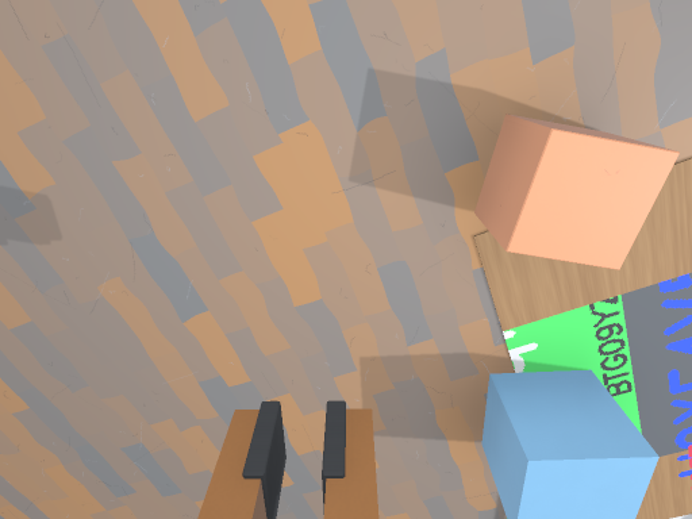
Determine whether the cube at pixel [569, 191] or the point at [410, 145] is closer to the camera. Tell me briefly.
Looks like the cube at pixel [569, 191].
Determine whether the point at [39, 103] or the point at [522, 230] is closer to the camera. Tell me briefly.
Looks like the point at [522, 230].
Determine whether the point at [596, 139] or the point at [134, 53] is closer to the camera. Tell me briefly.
Looks like the point at [596, 139].
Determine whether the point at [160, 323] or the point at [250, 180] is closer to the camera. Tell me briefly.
Looks like the point at [250, 180].
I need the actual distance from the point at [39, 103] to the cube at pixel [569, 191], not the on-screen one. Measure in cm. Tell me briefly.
Just about 19.9 centimeters.
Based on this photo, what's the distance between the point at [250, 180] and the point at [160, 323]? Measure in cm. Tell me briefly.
I get 9.1 centimeters.
